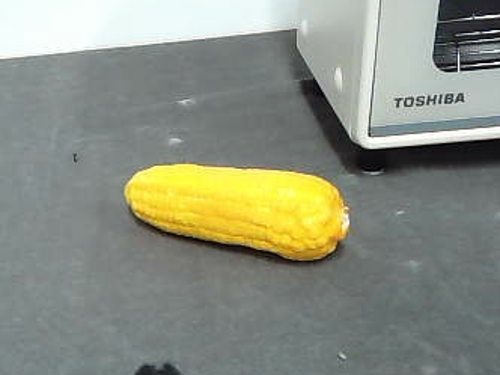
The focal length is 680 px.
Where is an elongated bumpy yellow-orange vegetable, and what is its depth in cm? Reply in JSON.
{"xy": [289, 214], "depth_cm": 34.8}
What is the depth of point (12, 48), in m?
0.72
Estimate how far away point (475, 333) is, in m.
0.31
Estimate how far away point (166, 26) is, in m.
0.72
